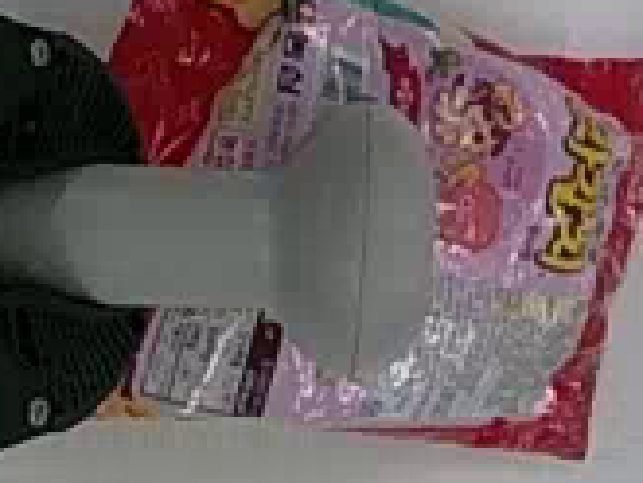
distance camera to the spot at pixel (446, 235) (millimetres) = 300
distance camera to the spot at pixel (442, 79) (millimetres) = 293
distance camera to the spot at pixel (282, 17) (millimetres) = 276
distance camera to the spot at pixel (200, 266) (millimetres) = 189
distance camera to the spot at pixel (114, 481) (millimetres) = 311
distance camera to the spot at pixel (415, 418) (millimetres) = 314
